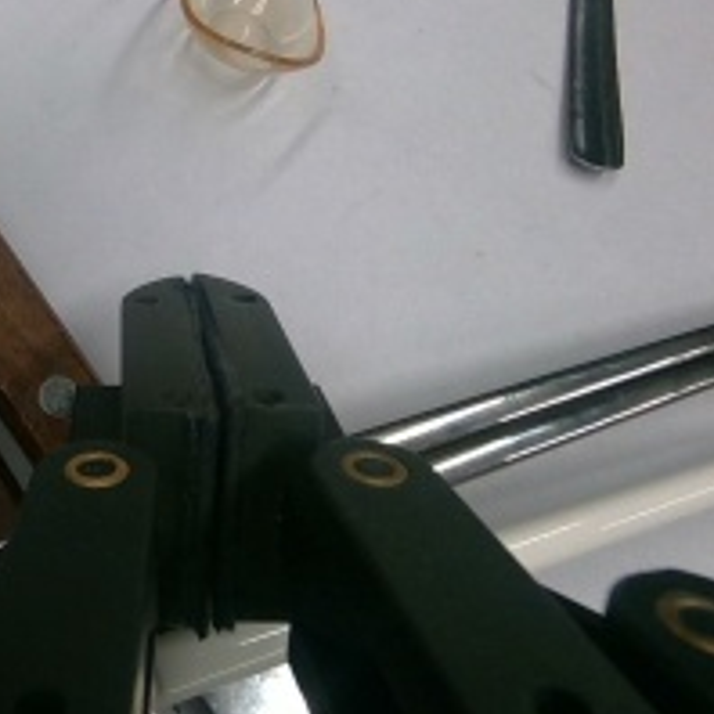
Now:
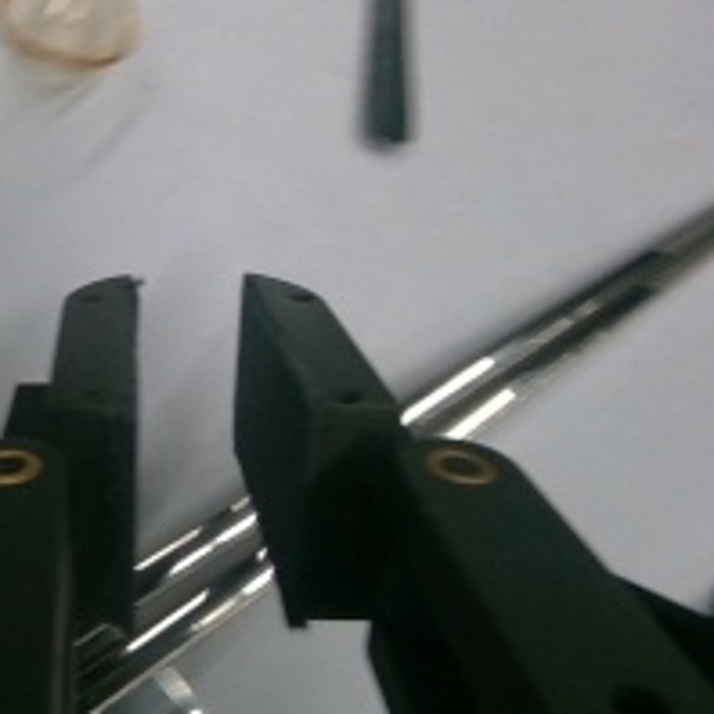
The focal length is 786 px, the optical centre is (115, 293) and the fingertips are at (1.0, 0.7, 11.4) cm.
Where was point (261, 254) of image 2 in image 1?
[458, 280]
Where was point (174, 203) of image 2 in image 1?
[364, 220]
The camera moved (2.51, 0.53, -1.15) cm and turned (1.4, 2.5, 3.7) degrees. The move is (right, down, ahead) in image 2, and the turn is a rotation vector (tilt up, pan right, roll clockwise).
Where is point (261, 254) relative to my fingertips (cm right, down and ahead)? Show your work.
Same point in image 1: (458, 280)
Lens distortion: small
Without the rotation = (458, 280) rotated by (-1.4, -2.5, -3.7) degrees = (417, 279)
Shift in x = 417 - 261 = 156 px
Pixels from centre = 417 - 115 = 302 px
Depth = (focal length * move right - pixels from centre * move ahead) / shift = (786 * 2.51 - 302 * (-1.15)) / 156 = (1972.86 - (-347.3)) / 156 = 2320.16 / 156 = 14.9 cm
Right of the camera = (x - centre x) * depth / focal length = (261 - 115) * 14.9 / 786 = 2.8 cm
Down from the camera = (y - centre y) * depth / focal length = (254 - 293) * 14.9 / 786 = -0.7 cm
From the fingertips = (right, down, depth) - fingertips = (2.8, -0.7, 14.9) - (1.0, 0.7, 11.4) = (1.8, -1.4, 3.5) cm
Between the fingers? no
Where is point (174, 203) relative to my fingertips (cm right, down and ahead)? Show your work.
Same point in image 1: (364, 220)
Lens distortion: small
Without the rotation = (364, 220) rotated by (-1.4, -2.5, -3.7) degrees = (322, 226)
Shift in x = 322 - 174 = 148 px
Pixels from centre = 322 - 115 = 207 px
Depth = (focal length * move right - pixels from centre * move ahead) / shift = (786 * 2.51 - 207 * (-1.15)) / 148 = (1972.86 - (-238.05)) / 148 = 2210.91 / 148 = 14.9 cm
Right of the camera = (x - centre x) * depth / focal length = (174 - 115) * 14.9 / 786 = 1.1 cm
Down from the camera = (y - centre y) * depth / focal length = (203 - 293) * 14.9 / 786 = -1.7 cm
From the fingertips = (right, down, depth) - fingertips = (1.1, -1.7, 14.9) - (1.0, 0.7, 11.4) = (0.1, -2.4, 3.5) cm
Between the fingers? no
